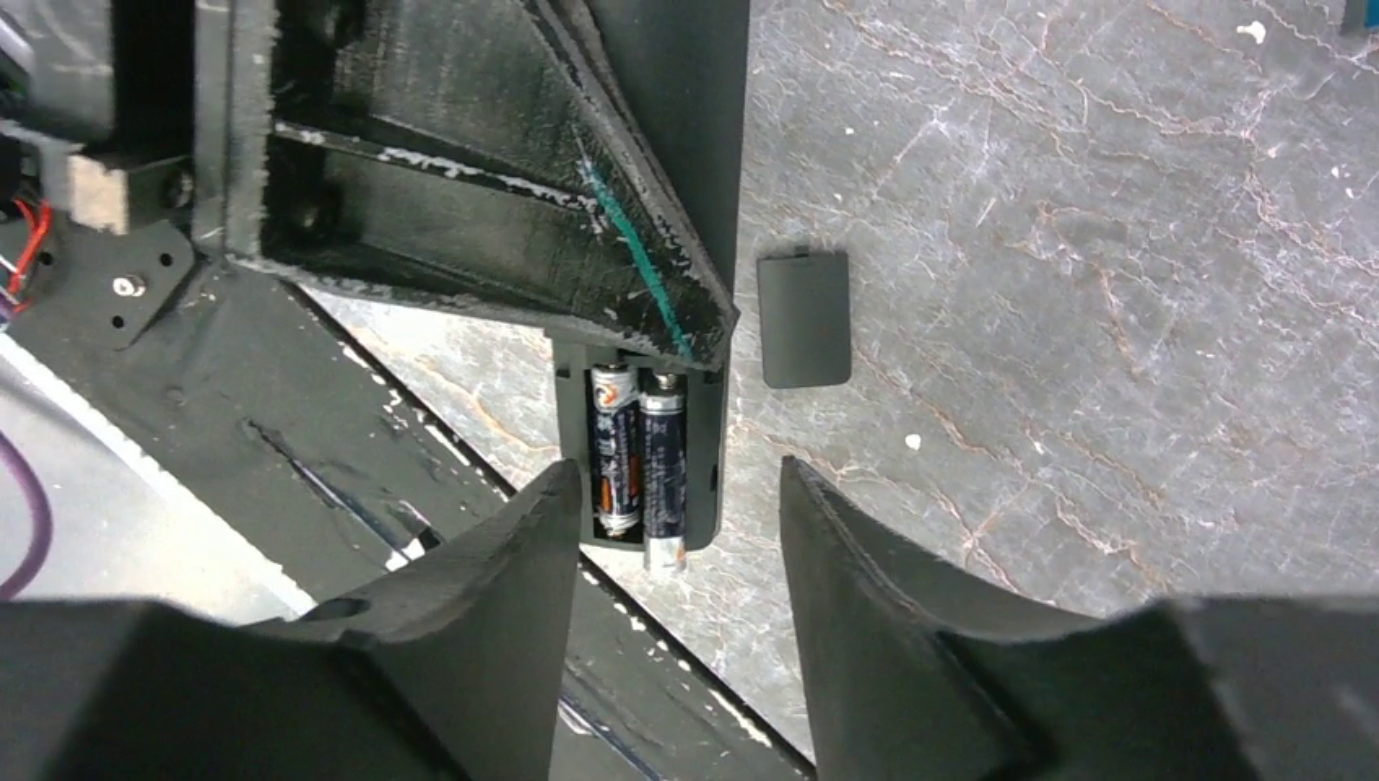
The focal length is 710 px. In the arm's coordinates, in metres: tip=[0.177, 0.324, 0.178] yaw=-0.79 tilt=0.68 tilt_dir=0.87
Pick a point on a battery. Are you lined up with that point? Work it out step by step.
Battery: pixel (610, 378)
Going straight down, the gripper lands at: (681, 466)
Gap right in the picture ≈ -0.014 m
Gap up in the picture ≈ 0.020 m
Picture right, in the arm's axes = (cos(yaw), sin(yaw)) = (cos(-0.79), sin(-0.79)) = (0.704, -0.710)
Picture up, in the arm's axes = (-sin(yaw), cos(yaw)) = (0.710, 0.704)
Move = gap right × picture right + gap up × picture up = -0.014 × (0.704, -0.710) + 0.020 × (0.710, 0.704) = (0.004, 0.024) m
Goal = tip + move = (0.177, 0.324) + (0.004, 0.024) = (0.181, 0.348) m
Distance to move = √(0.004² + 0.024²) = 0.024 m
Lined up (within 0.02 m)? 0.024 ≥ 0.02, so no
